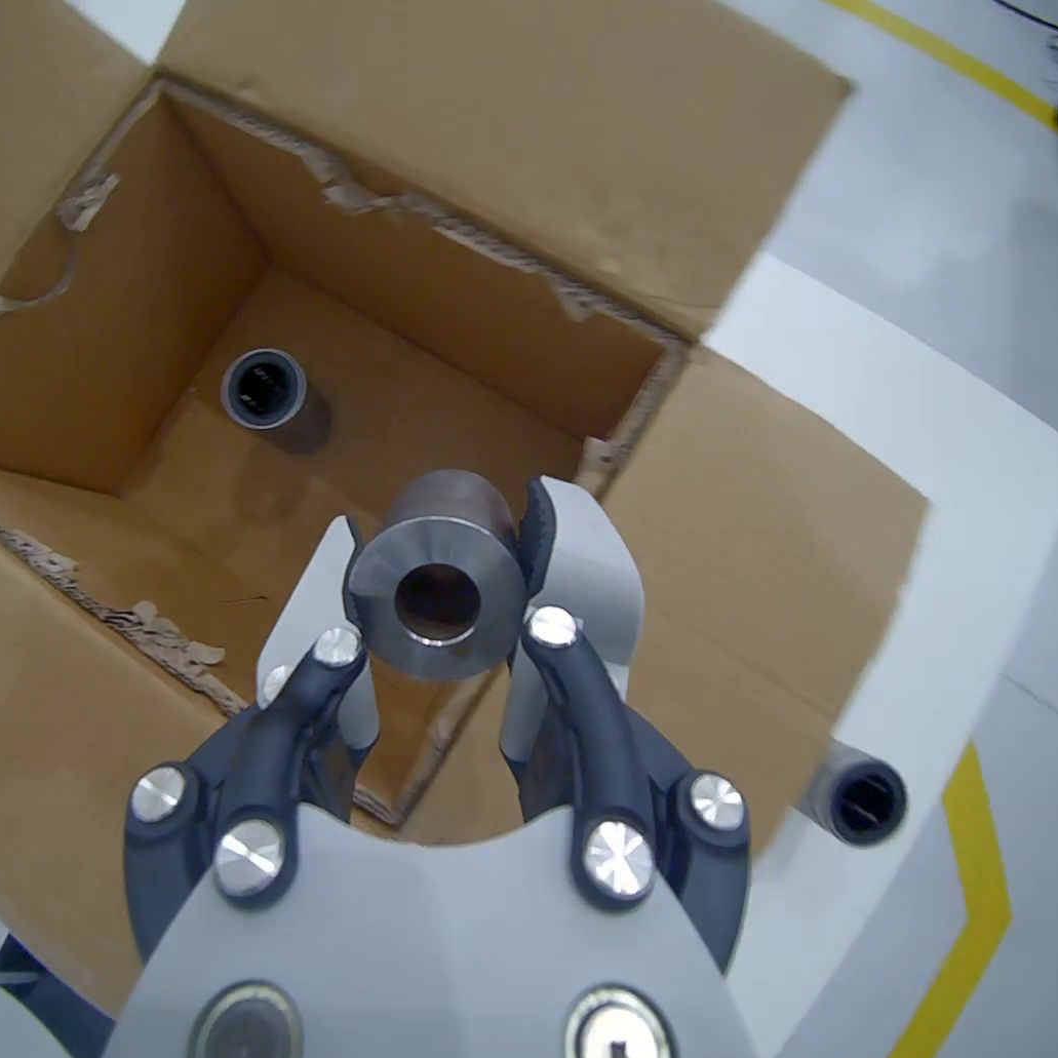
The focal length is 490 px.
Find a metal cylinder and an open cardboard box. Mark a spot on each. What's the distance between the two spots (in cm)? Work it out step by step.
Metal cylinder: pixel (440, 605), depth ≈ 10.2 cm
Open cardboard box: pixel (453, 340), depth ≈ 32.1 cm
Offset in the image plane ≈ 13.9 cm
Depth offset = 32.1 - 10.2 = 21.9 cm
Total distance = sqrt(offset in the image plane^2 + depth offset^2) = sqrt(13.9^2 + 21.9^2) = 25.9 cm
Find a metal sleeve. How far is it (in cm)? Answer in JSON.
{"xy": [481, 576], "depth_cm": 9.5}
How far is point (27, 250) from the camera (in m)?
0.227
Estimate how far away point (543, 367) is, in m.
0.286
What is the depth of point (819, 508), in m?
0.189
